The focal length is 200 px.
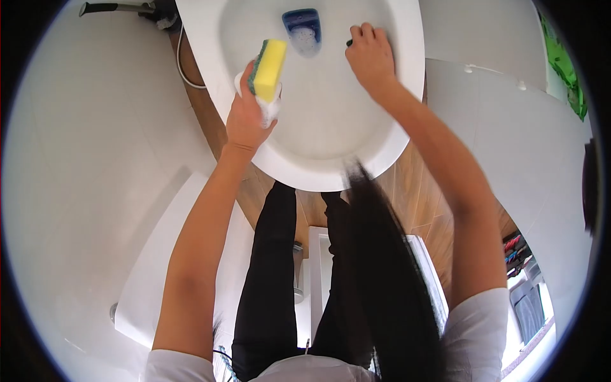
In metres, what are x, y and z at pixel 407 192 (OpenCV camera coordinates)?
(0.523, 0.024, 0.852)

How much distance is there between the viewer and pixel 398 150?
0.322 m

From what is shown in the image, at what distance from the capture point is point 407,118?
8.48 inches

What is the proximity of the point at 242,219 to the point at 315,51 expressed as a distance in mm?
806

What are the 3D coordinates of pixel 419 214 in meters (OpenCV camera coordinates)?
(0.671, 0.149, 0.939)

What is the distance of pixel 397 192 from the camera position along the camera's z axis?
0.852 m

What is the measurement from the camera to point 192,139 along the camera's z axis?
58.8 cm

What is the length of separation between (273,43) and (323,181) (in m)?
0.258

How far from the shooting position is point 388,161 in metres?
0.333

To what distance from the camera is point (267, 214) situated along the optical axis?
0.569 meters

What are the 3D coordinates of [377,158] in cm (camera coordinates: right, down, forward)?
(14.0, -5.3, 33.2)

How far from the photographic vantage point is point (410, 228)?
1001mm

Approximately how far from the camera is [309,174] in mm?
364

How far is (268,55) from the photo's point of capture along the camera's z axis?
0.608 ft
